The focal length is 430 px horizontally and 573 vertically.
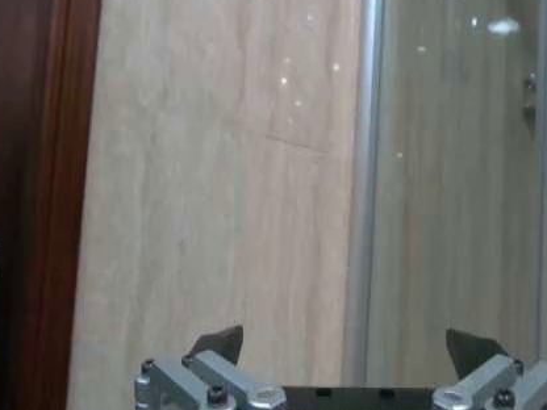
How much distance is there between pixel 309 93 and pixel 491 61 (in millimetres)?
333

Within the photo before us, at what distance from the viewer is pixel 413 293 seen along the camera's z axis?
741mm

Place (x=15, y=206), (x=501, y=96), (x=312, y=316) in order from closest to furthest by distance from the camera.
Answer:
(x=501, y=96)
(x=15, y=206)
(x=312, y=316)

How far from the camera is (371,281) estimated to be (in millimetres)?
836

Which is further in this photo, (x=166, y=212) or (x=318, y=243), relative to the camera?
(x=318, y=243)

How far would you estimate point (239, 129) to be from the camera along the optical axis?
763 millimetres

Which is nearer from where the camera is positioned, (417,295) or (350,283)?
(417,295)

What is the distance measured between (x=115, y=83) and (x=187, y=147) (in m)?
0.13

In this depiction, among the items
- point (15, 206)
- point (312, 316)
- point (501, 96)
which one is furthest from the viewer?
point (312, 316)

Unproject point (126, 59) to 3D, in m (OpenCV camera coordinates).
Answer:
(-0.220, -0.167, 0.681)

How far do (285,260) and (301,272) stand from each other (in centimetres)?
3.9

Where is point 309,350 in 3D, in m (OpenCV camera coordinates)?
(0.072, 0.209, 0.821)

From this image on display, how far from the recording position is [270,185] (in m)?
0.79

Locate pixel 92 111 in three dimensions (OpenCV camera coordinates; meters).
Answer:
(-0.260, -0.103, 0.656)

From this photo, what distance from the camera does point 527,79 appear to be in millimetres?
592

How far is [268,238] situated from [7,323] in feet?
1.33

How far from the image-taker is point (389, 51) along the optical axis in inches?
33.68

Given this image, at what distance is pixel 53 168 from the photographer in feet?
2.04

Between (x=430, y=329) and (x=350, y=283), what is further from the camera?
(x=350, y=283)

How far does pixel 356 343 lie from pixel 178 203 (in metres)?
0.40

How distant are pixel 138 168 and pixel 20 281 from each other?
19.4 cm

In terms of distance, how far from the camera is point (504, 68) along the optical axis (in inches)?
24.62

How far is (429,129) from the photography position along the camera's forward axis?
74.5 cm
